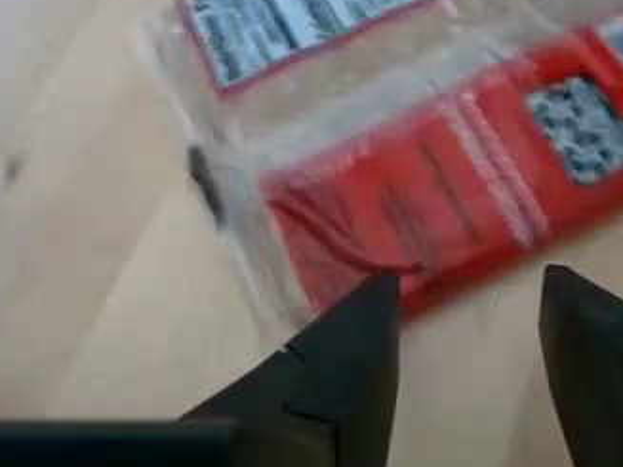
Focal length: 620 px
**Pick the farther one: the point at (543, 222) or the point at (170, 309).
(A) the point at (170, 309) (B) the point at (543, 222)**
(A) the point at (170, 309)

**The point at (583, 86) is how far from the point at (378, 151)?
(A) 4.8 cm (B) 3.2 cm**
(A) 4.8 cm

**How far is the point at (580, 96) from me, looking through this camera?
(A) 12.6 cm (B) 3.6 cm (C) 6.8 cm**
(A) 12.6 cm

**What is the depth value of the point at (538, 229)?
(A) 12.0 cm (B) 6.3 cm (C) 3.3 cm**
(A) 12.0 cm

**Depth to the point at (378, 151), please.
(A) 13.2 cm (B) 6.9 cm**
(A) 13.2 cm

